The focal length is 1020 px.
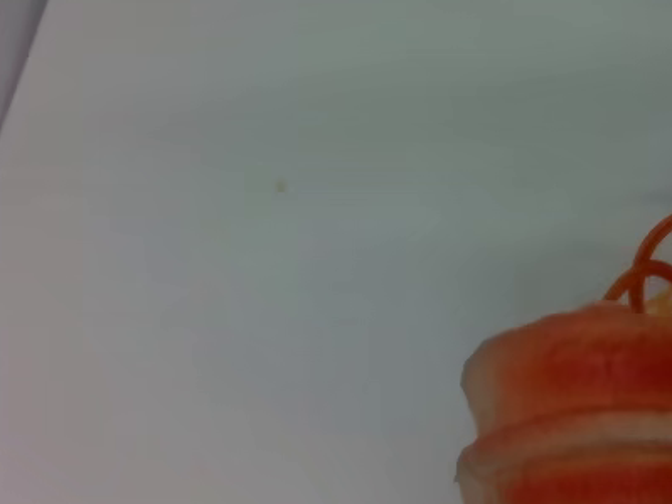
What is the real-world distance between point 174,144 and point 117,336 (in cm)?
8.5

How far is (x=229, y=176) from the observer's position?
1.343 feet

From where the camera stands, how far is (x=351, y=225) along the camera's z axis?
37.6cm

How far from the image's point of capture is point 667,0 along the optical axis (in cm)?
36.6

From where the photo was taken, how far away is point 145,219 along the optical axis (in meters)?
0.42

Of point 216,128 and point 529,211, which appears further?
point 216,128

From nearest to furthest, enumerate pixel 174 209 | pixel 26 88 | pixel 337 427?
pixel 337 427 → pixel 174 209 → pixel 26 88

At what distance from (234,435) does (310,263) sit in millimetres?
66

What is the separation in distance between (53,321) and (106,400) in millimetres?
47

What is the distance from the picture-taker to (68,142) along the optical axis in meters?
0.45

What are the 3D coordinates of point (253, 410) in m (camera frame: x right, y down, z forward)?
(-0.028, 0.054, 0.357)

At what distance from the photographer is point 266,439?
1.151ft

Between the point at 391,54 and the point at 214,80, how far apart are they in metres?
0.08

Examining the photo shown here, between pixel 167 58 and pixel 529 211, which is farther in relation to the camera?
pixel 167 58

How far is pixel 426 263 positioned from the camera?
14.04 inches

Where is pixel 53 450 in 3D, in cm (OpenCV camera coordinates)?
(-10.1, 7.1, 38.3)

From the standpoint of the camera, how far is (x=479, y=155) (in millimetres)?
368

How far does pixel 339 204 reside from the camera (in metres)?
0.38

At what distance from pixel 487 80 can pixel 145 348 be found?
0.531 feet

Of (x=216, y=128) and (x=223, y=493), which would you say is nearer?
(x=223, y=493)

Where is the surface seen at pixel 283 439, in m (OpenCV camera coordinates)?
(-0.017, 0.062, 0.348)

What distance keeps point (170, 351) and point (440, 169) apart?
0.12 metres

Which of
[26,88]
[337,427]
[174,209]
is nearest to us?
[337,427]
